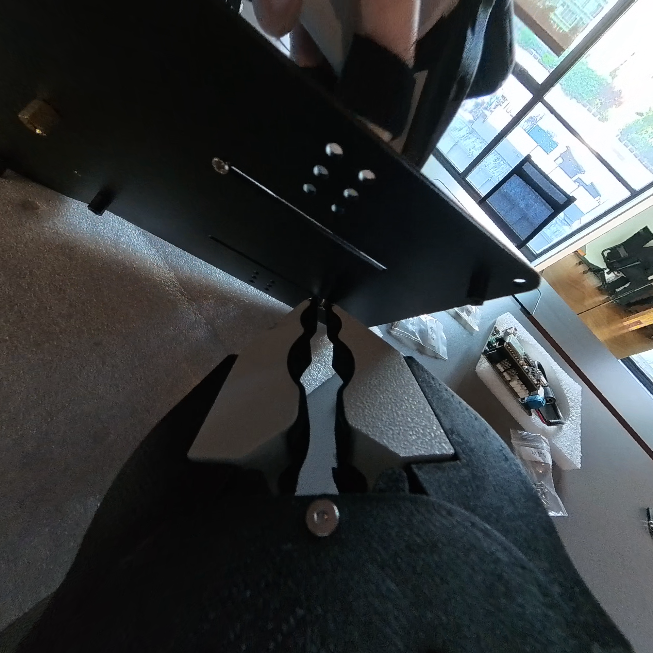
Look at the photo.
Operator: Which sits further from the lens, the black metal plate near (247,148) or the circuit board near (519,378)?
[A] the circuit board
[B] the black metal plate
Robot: [A]
